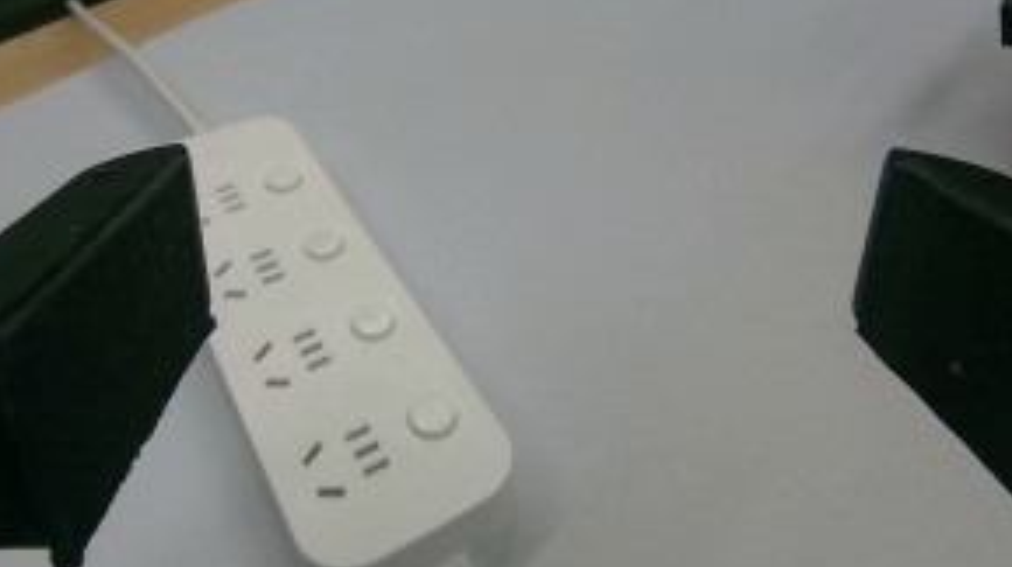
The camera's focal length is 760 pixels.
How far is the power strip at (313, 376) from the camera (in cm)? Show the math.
Physical size ≈ 6.7 cm
Opposite edges: (238, 406), (433, 329)
Apparent size = √((433 − 238)² + (406 − 329)²) = 210 px
Distance = focal length × physical size ÷ apparent size = 760 × 6.7 ÷ 210 = 24.2 cm
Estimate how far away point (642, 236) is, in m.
0.336
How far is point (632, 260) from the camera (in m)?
0.325
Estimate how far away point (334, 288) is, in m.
0.272
